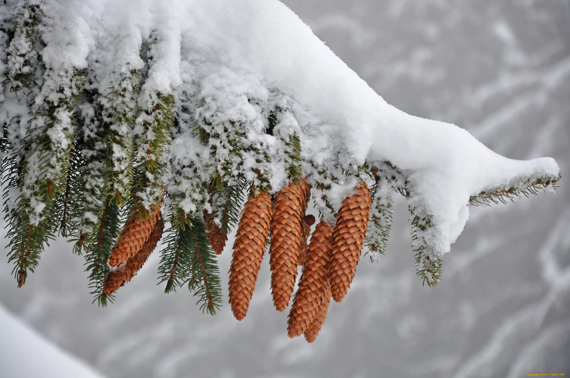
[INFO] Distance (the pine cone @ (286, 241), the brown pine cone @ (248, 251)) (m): 0.038
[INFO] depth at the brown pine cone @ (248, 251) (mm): 448
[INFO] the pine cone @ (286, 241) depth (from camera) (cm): 45.4
